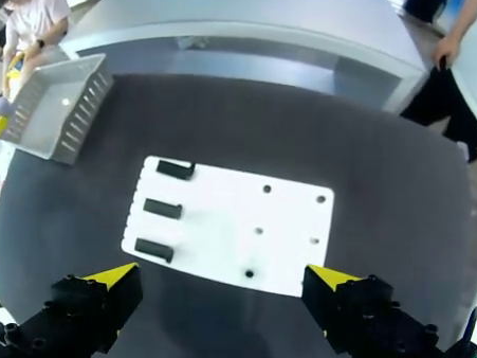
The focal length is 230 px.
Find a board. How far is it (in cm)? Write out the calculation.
Position in the image: (234, 224)
Edge pixels: (217, 280), (238, 170)
Apparent size = √((238 - 217)² + (280 - 170)²) = 112 px
True size ≈ 15.9 cm
Depth = focal length × true size / apparent size = 230 × 15.9 / 112 = 32.7 cm
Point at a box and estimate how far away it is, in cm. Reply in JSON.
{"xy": [58, 108], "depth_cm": 41.8}
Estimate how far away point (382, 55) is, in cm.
36.1
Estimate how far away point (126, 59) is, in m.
1.30
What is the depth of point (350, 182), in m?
0.31
